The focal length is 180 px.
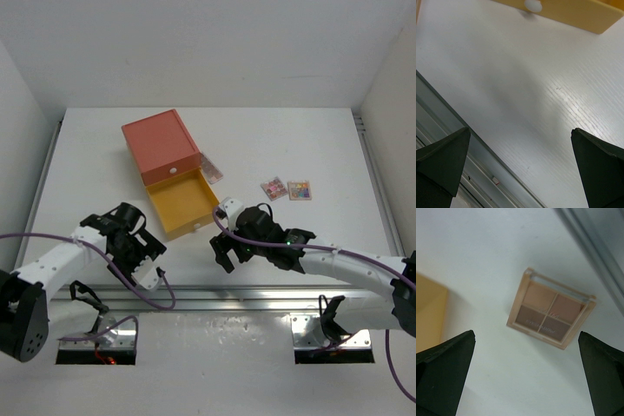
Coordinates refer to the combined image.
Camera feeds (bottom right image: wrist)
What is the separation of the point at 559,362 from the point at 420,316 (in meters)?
0.16

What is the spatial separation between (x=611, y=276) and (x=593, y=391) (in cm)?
9.2

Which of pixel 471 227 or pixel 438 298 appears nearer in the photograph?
pixel 471 227

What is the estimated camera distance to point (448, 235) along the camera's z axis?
0.17 m

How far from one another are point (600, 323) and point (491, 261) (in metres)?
0.12

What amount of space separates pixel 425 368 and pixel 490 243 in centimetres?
11.3

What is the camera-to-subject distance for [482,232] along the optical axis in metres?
0.16

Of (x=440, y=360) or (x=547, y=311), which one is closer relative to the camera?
(x=440, y=360)

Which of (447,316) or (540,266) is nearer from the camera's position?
(540,266)

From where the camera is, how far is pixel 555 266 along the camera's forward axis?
6.01 inches

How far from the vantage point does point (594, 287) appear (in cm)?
15.2

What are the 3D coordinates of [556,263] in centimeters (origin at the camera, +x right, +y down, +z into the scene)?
(3.1, -4.1, 15.1)

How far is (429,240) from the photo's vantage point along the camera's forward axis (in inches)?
6.93

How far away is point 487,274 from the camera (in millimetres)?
178

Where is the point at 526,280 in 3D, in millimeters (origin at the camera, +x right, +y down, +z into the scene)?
(6, -29, 163)

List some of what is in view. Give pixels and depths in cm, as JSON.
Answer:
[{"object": "table", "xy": [477, 243], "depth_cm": 16.3}, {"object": "rail", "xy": [617, 271], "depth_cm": 14.3}, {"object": "tan four-pan palette", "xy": [551, 308], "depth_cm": 17.1}]

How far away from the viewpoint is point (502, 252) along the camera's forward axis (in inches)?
6.33

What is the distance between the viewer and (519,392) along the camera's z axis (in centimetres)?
28.6
